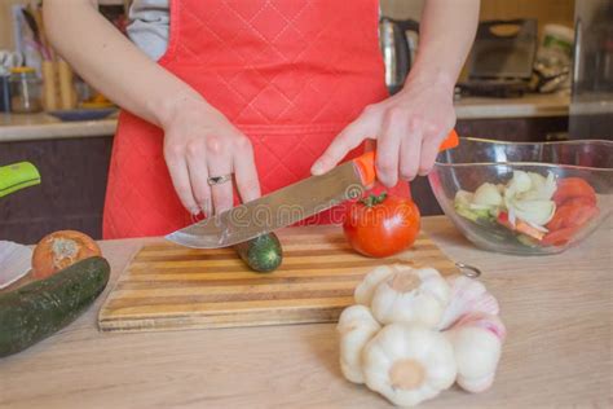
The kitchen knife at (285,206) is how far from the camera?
37.6 inches
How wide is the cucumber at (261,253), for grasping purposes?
1.4 inches
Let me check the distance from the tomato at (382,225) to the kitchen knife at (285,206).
3.8 inches
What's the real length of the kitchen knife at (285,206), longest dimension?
11.0 inches
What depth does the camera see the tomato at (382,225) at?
38.3 inches
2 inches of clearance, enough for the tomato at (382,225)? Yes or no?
no
